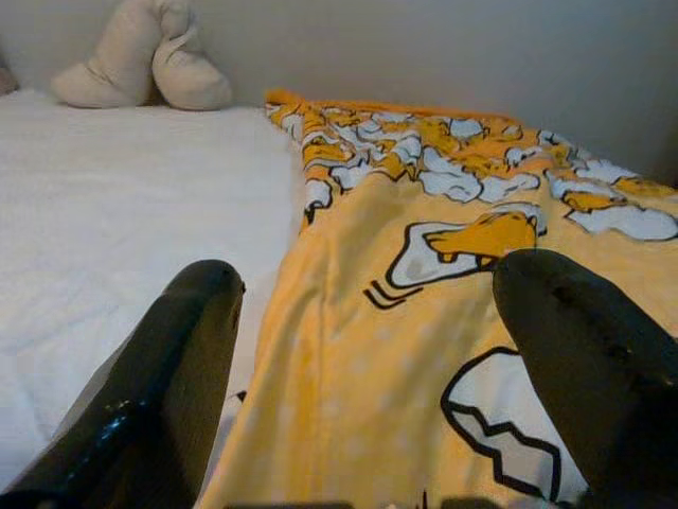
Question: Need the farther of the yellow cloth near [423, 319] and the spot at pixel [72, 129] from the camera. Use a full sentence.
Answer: Of the two, the yellow cloth near [423, 319] and the spot at pixel [72, 129], the farther is the spot at pixel [72, 129].

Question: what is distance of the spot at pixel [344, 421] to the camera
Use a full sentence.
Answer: The z-distance from the camera to the spot at pixel [344, 421] is 24.3 cm.

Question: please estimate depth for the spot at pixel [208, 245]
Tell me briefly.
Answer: The spot at pixel [208, 245] sits 46.9 cm from the camera.

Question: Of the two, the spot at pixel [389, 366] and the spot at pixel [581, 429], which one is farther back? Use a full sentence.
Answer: Out of the spot at pixel [389, 366] and the spot at pixel [581, 429], the one further from the camera is the spot at pixel [389, 366].

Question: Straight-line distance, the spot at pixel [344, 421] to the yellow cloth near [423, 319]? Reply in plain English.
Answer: Straight-line distance, the spot at pixel [344, 421] to the yellow cloth near [423, 319]: 9.4 cm.

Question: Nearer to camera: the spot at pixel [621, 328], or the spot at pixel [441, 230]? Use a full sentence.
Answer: Comparing the spot at pixel [621, 328] with the spot at pixel [441, 230], the nearer to the camera is the spot at pixel [621, 328].

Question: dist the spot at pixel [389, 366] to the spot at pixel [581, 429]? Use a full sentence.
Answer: Measured in 3D, the distance from the spot at pixel [389, 366] to the spot at pixel [581, 429] is 19.8 cm.

